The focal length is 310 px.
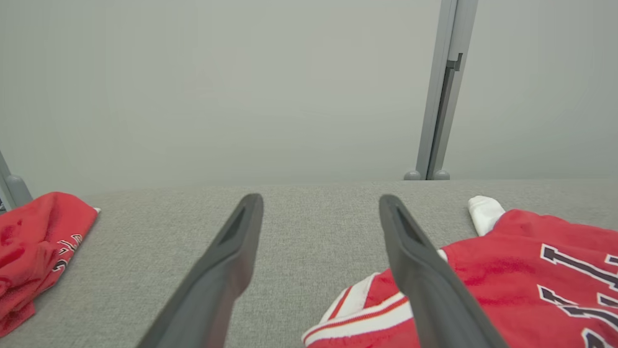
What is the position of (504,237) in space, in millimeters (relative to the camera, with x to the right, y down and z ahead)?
(148, 48, 218)

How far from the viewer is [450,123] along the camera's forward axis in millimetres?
661

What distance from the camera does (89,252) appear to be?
0.30 m

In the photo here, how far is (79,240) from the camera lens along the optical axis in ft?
1.01

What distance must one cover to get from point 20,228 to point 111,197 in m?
0.12

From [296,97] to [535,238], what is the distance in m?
0.52

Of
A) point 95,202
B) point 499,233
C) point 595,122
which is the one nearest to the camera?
point 499,233

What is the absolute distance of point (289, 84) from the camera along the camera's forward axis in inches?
25.06

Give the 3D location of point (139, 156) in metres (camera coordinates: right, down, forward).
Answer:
(-0.385, -0.038, 0.718)

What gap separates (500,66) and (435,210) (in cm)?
45.2

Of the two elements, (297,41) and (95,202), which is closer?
(95,202)

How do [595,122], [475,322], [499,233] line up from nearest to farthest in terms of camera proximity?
1. [475,322]
2. [499,233]
3. [595,122]

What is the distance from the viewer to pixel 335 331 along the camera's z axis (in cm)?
16.7

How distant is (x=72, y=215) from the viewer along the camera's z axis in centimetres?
34.4

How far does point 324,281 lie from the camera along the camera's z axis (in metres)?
0.24

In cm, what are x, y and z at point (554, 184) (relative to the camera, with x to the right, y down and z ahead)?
(34.6, 1.4, 40.0)

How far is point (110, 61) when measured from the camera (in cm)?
62.5

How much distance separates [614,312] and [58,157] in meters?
0.95

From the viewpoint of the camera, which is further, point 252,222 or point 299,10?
point 299,10

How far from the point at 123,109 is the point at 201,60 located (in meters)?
0.21

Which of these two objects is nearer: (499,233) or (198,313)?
(198,313)

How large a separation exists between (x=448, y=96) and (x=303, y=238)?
0.51 m

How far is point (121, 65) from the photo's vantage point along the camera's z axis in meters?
0.63
